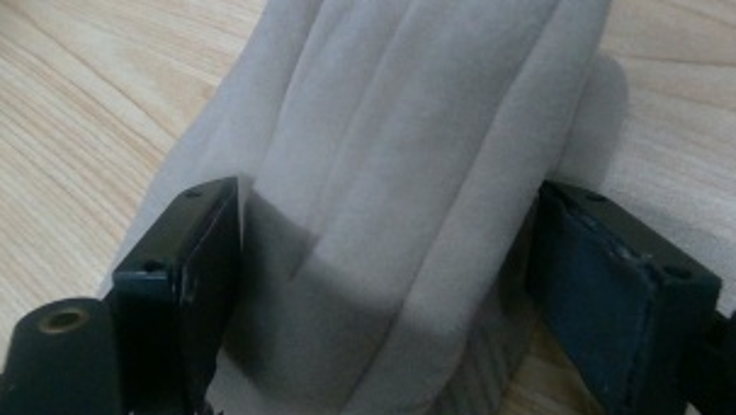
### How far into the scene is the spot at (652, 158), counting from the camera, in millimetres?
Looks like 113 mm.

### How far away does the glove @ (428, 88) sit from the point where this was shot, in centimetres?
Close to 9.0 cm.

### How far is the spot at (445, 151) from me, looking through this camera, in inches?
About 3.5 in.

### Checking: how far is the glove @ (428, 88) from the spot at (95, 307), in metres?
approx 0.061 m

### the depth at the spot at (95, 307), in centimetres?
6.5 cm from the camera.

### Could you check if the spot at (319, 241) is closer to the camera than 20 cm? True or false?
True

